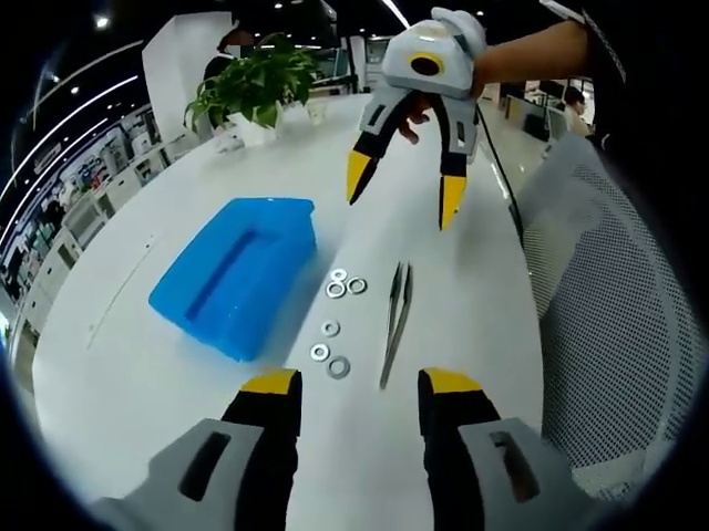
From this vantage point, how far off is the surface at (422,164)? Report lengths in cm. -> About 39.7 centimeters
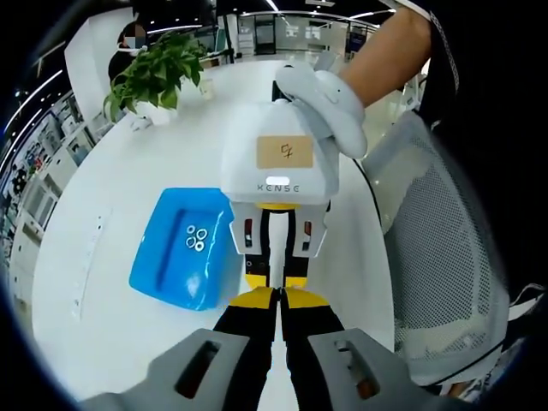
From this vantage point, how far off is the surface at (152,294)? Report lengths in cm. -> About 15.8 centimeters
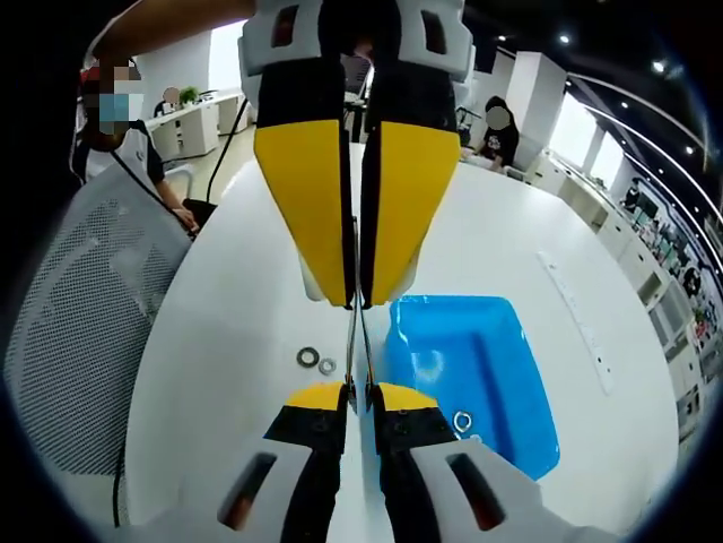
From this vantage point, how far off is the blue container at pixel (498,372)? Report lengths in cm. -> About 19.0 centimeters
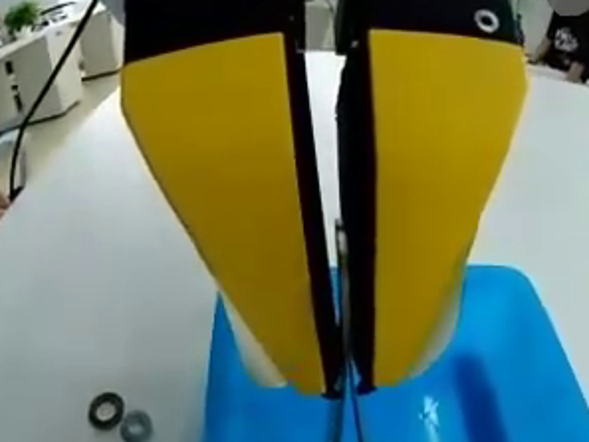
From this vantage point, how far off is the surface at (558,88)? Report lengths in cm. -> About 60.2 centimeters
